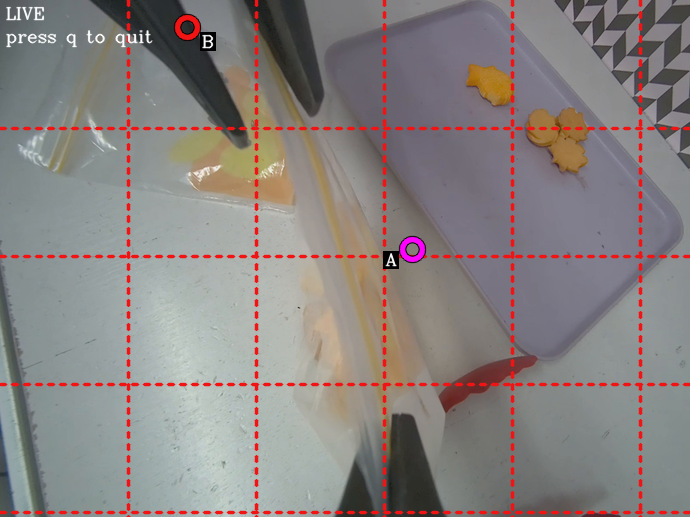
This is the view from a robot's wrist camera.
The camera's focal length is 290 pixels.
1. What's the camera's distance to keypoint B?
0.080 m.
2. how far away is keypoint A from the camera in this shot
0.278 m.
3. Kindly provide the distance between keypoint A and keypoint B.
0.231 m.
